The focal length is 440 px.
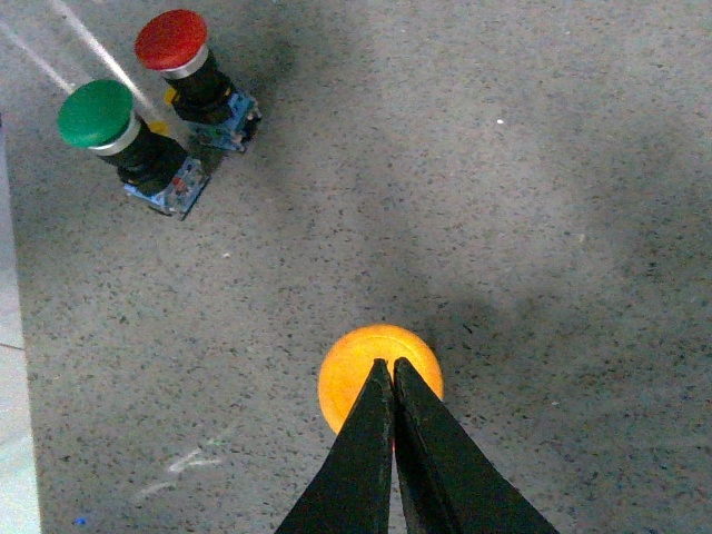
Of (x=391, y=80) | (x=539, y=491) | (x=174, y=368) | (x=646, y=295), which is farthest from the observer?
(x=391, y=80)

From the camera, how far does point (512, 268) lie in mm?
214

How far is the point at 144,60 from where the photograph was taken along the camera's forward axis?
22.1 cm

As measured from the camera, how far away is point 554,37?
0.26 m

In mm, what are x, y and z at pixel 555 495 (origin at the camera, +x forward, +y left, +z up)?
(175, -80, -89)

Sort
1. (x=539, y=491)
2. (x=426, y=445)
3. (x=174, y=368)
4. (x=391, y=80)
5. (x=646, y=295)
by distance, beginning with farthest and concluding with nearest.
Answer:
(x=391, y=80), (x=174, y=368), (x=646, y=295), (x=539, y=491), (x=426, y=445)

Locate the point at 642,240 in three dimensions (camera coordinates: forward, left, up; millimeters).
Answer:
(207, -135, 15)

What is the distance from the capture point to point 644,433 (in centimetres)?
17.7

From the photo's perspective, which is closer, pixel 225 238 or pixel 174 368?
pixel 174 368

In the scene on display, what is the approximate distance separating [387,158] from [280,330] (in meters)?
0.11

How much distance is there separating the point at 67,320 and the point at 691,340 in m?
0.31

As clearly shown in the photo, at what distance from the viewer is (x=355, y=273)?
0.752ft

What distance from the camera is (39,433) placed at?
8.99 inches

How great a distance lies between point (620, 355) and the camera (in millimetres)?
190

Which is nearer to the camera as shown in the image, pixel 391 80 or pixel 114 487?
pixel 114 487

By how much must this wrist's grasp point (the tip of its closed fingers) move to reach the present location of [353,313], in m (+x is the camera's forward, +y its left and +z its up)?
(0.121, 0.009, 0.002)

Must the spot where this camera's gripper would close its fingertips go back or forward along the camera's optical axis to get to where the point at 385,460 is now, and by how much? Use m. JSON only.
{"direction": "back", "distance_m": 0.032}

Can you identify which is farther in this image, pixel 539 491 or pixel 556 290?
pixel 556 290

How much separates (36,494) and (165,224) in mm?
152

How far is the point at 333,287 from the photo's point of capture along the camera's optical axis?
22.9cm

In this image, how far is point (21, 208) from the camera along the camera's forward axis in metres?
0.29

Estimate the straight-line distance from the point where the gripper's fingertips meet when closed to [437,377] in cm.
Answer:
4.1

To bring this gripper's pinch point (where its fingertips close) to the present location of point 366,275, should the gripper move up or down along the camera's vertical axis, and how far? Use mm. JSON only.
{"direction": "up", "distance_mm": 21}

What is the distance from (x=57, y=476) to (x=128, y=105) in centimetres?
18.6

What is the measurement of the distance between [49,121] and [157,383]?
0.735 ft

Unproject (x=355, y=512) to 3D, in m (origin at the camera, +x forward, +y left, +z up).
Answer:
(0.059, 0.000, -0.032)

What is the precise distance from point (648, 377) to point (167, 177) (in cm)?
25.2
